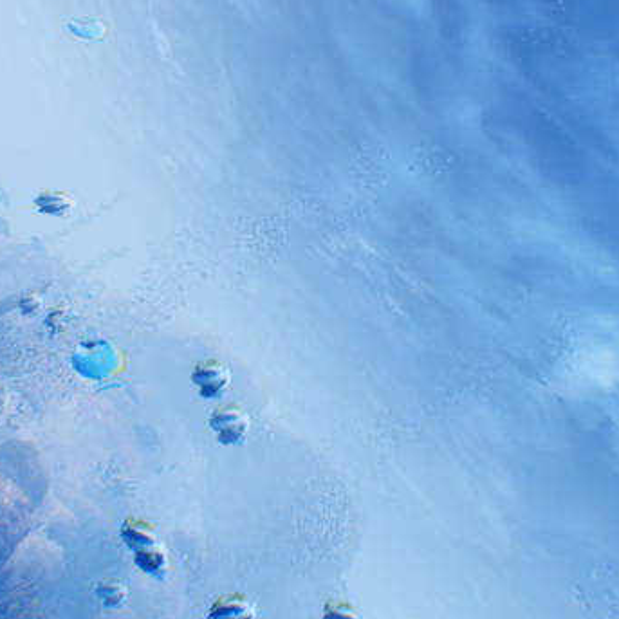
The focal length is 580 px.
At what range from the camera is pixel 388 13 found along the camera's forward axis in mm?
12376

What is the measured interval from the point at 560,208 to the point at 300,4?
880cm

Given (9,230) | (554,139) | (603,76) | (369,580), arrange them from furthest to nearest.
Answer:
(369,580), (9,230), (554,139), (603,76)

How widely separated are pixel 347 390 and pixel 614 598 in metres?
14.8

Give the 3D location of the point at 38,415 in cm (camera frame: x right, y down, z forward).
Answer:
(-908, 339, 2013)

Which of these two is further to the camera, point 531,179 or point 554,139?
point 531,179

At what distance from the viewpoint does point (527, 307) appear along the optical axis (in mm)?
15031

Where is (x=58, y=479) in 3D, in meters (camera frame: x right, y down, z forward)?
(-7.61, 4.96, 18.53)

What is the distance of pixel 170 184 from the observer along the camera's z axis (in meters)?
38.7

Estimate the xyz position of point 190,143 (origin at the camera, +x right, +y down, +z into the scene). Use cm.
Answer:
(-639, -900, 2987)

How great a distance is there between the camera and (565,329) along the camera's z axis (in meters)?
14.4

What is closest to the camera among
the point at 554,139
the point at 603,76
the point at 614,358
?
the point at 603,76

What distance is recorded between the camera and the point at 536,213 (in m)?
12.7

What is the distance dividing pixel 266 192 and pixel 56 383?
36.8 feet

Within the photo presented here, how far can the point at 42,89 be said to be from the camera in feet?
206

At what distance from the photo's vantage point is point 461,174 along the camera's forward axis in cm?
1386

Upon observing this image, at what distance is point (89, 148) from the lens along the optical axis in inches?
2318

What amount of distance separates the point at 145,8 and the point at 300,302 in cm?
1592

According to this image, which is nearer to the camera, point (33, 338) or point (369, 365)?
point (33, 338)

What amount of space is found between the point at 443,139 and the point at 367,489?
3257 cm

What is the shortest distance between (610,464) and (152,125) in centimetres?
2925

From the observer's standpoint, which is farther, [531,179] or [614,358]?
[614,358]

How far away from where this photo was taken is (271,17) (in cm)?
1632
